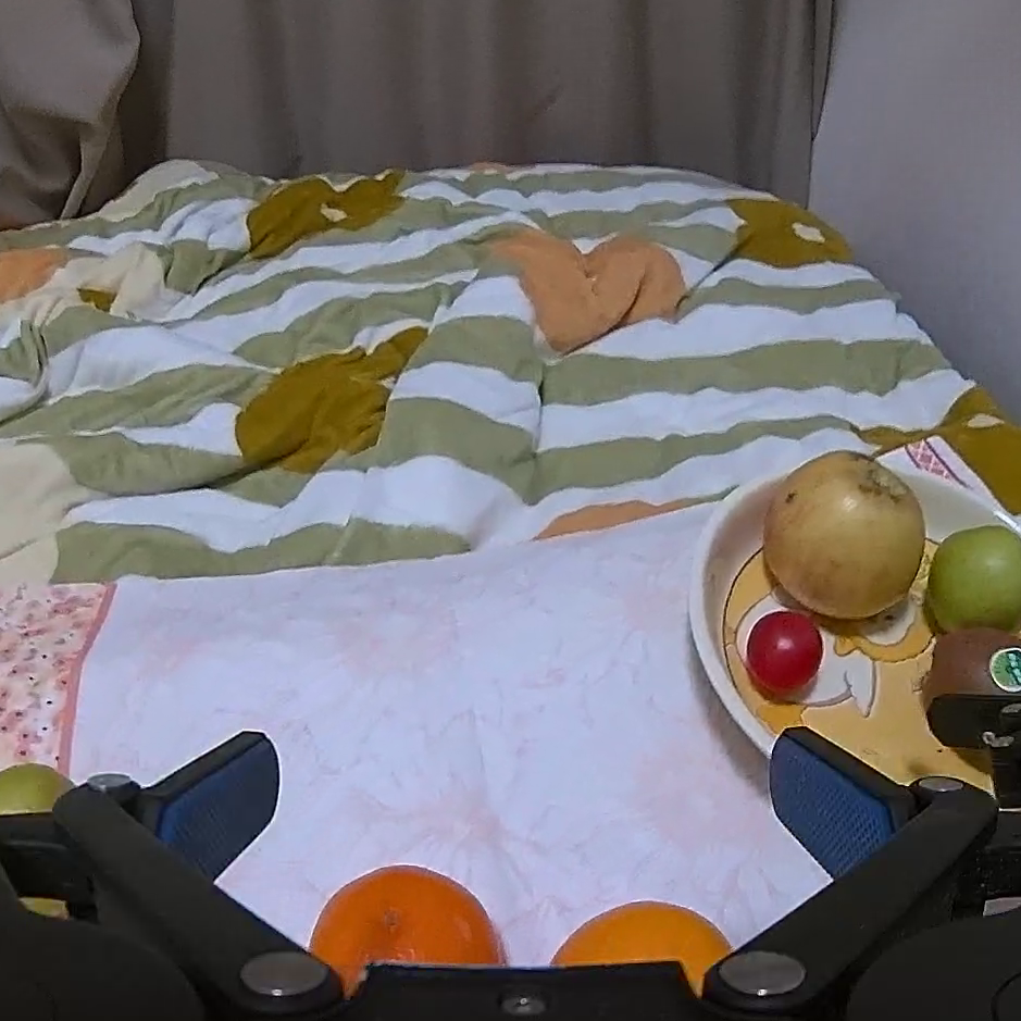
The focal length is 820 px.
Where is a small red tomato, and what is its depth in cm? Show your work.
Location: (784, 649)
Opposite edges: (777, 694), (791, 611)
Apparent size = √((791 - 777)² + (694 - 611)²) = 84 px
Physical size ≈ 3.3 cm
Depth = focal length × physical size / apparent size = 820 × 3.3 / 84 = 32.2 cm
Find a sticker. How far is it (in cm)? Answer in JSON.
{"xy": [1013, 669], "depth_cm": 27.0}
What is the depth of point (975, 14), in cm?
75.6
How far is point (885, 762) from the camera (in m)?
0.294
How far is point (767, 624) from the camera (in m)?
0.311
